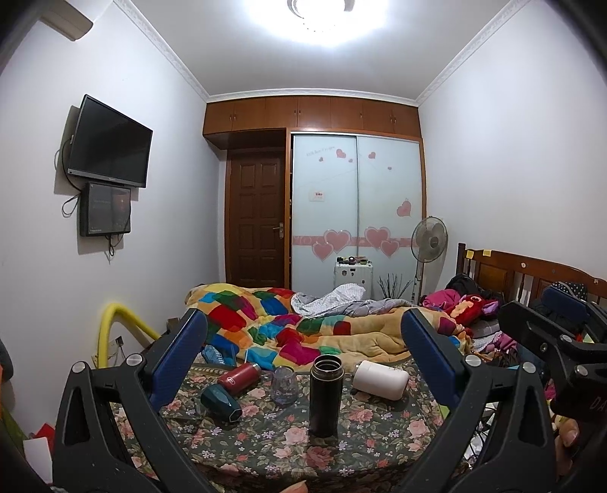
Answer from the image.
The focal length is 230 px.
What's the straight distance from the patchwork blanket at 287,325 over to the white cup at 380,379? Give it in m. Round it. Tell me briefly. I'd say 0.6 m.
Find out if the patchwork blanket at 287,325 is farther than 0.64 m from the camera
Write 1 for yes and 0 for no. 1
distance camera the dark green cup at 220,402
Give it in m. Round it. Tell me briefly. Estimated at 0.4 m.
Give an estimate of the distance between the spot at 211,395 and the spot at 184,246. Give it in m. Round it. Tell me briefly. That's roughly 2.0 m.
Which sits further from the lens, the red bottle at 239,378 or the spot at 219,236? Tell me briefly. It's the spot at 219,236.
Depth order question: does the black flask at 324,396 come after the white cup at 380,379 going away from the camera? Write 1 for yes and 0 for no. 0
